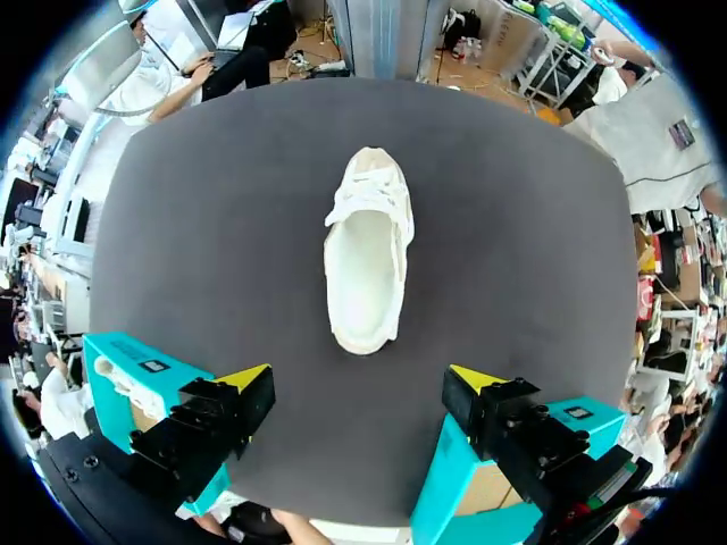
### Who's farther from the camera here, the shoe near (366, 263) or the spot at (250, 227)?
the spot at (250, 227)

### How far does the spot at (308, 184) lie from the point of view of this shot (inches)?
14.7 inches

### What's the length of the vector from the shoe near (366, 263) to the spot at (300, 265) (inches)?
5.5 inches

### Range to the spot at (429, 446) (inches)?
12.7 inches

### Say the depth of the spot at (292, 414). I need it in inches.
13.5 inches

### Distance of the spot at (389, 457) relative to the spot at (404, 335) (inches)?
8.8 inches

